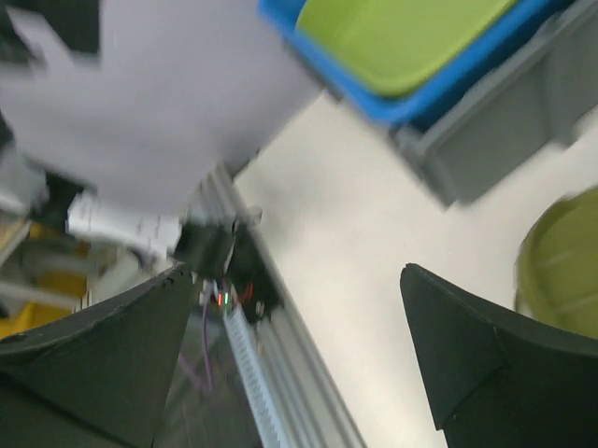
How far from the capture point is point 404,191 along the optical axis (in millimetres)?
510

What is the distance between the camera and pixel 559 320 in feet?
1.11

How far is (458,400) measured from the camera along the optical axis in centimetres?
9.6

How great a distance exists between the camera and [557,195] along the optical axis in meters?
0.39

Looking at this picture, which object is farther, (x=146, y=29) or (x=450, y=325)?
(x=146, y=29)

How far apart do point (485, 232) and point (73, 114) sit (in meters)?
0.69

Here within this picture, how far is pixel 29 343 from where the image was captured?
66 millimetres

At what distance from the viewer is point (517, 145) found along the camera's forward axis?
0.39m

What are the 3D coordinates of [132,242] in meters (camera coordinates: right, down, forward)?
(-0.243, 0.022, 0.522)

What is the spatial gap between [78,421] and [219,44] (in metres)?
0.71

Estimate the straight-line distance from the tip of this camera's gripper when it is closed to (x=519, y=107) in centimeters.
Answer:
32.0

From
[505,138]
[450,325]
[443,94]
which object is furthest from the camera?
[505,138]

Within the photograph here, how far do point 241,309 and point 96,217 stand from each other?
255mm

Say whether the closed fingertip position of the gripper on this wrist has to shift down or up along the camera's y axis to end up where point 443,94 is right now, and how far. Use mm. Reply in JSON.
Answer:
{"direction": "up", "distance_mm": 135}

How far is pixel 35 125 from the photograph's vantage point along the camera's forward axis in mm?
626

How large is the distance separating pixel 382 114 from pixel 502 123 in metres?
0.13

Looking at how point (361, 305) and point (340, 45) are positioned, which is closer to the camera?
point (361, 305)

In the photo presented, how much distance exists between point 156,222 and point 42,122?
1.028 feet

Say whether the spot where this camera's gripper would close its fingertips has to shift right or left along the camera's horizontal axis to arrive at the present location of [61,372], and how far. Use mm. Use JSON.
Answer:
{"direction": "left", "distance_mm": 42}

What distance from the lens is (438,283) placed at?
11.5cm

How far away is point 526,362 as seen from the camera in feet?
0.22

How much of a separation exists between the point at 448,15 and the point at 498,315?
460 millimetres

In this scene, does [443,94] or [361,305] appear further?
[361,305]

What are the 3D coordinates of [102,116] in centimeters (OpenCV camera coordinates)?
(-36.3, -20.3, 66.1)

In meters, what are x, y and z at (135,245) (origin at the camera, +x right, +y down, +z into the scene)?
(-0.238, 0.028, 0.524)

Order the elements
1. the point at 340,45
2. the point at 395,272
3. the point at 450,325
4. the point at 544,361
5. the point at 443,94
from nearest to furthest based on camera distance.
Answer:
the point at 544,361 → the point at 450,325 → the point at 443,94 → the point at 395,272 → the point at 340,45

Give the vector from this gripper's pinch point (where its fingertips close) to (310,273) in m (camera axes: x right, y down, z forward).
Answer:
(0.017, 0.053, 0.398)
